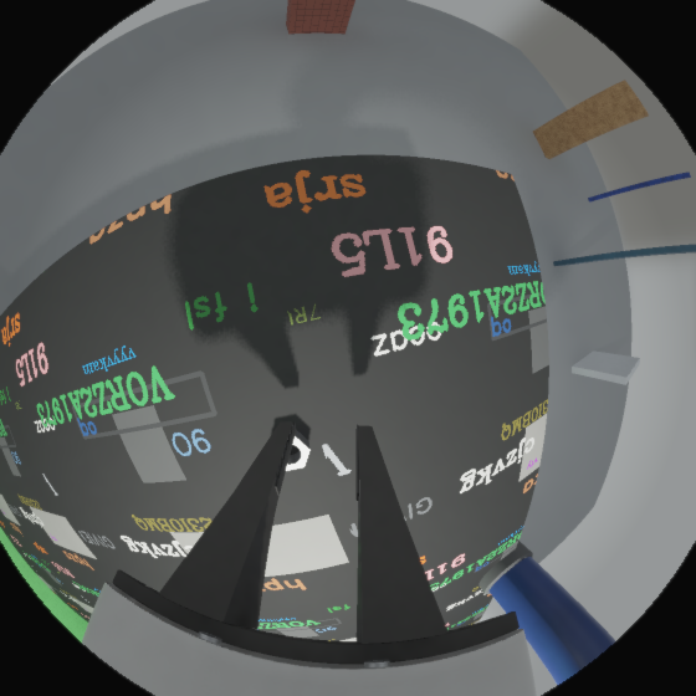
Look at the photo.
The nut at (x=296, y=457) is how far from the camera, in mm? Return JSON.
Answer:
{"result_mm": 121}
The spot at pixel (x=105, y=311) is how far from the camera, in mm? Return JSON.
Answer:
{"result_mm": 94}
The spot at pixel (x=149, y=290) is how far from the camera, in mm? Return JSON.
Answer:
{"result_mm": 101}
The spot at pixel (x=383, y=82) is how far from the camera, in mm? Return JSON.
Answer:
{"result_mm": 927}
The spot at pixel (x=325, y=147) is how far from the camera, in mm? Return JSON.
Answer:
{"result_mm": 933}
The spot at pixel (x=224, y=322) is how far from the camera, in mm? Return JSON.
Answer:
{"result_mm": 112}
